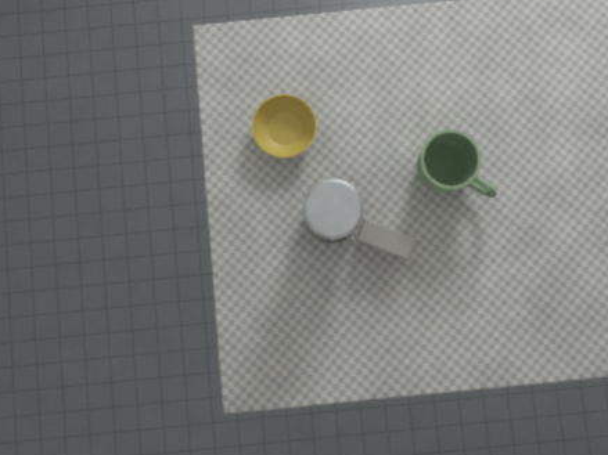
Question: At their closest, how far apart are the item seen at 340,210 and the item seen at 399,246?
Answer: 6 mm

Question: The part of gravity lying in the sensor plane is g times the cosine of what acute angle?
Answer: 86°

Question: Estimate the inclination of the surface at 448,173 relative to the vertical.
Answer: 90°

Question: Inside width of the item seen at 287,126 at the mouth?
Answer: 83 mm

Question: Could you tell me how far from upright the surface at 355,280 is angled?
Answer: 90°

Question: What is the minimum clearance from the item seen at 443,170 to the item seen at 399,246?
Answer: 71 mm

